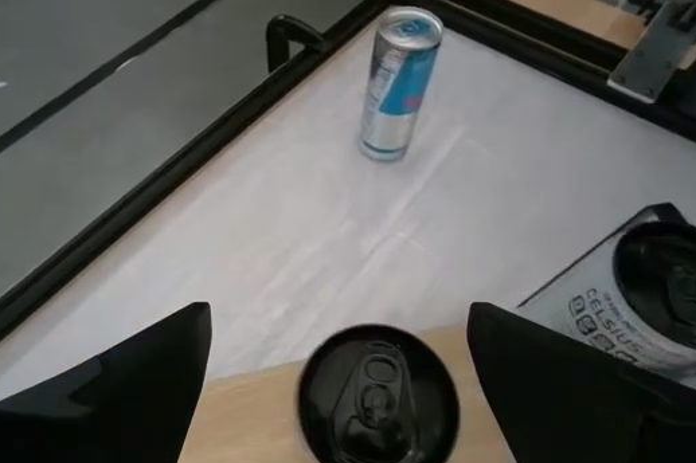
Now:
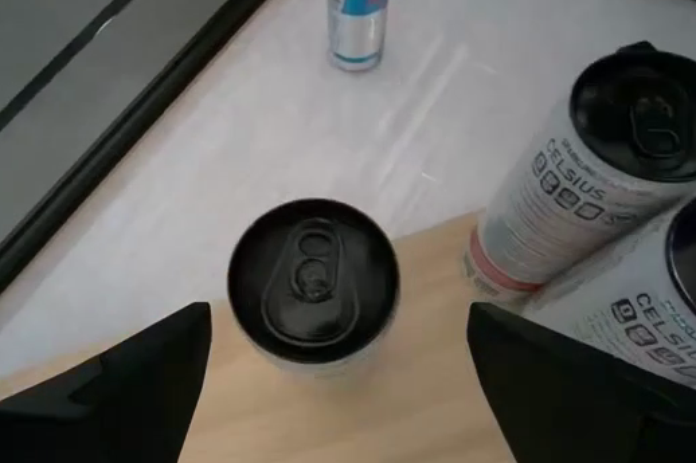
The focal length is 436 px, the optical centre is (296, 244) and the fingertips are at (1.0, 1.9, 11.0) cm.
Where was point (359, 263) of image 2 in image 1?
[421, 394]
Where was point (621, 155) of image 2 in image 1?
[659, 317]
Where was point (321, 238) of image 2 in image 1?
[387, 364]
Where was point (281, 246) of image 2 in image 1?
[349, 368]
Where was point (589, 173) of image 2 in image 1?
[628, 328]
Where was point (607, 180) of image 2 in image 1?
[645, 338]
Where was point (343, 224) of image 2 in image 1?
[407, 352]
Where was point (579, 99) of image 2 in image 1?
[621, 257]
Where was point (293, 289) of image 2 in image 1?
[358, 412]
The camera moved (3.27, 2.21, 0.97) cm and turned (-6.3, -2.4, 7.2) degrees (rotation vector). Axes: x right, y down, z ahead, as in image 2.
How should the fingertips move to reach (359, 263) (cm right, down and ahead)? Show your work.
Same point in image 1: (421, 394)
Lens distortion: small
Without the rotation = (421, 394) rotated by (6.3, 2.4, -7.2) degrees = (452, 326)
Parallax in x = 452 - 359 = 93 px
Pixels from centre = 452 - 296 = 156 px
Depth = (focal length * move right - pixels from centre * move ahead) / parallax = (436 * 3.27 - 156 * 0.97) / 93 = (1425.72 - 151.32) / 93 = 1274.4 / 93 = 13.7 cm
Right of the camera = (x - centre x) * depth / focal length = (359 - 296) * 13.7 / 436 = 2.0 cm
Down from the camera = (y - centre y) * depth / focal length = (263 - 244) * 13.7 / 436 = 0.6 cm
From the fingertips = (right, down, depth) - fingertips = (2.0, 0.6, 13.7) - (1.0, 1.9, 11.0) = (1.0, -1.3, 2.7) cm
Between the fingers? no
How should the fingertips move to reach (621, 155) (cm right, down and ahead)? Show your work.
Same point in image 1: (659, 317)
Lens distortion: small
Without the rotation = (659, 317) rotated by (6.3, 2.4, -7.2) degrees = (692, 222)
Parallax in x = 692 - 621 = 71 px
Pixels from centre = 692 - 296 = 396 px
Depth = (focal length * move right - pixels from centre * move ahead) / parallax = (436 * 3.27 - 396 * 0.97) / 71 = (1425.72 - 384.12) / 71 = 1041.6 / 71 = 14.7 cm
Right of the camera ≈ 11.1 cm
Down from the camera ≈ -3.1 cm
From the fingertips = (right, down, depth) - fingertips = (11.1, -3.1, 14.7) - (1.0, 1.9, 11.0) = (10.1, -5.0, 3.7) cm
Between the fingers? no
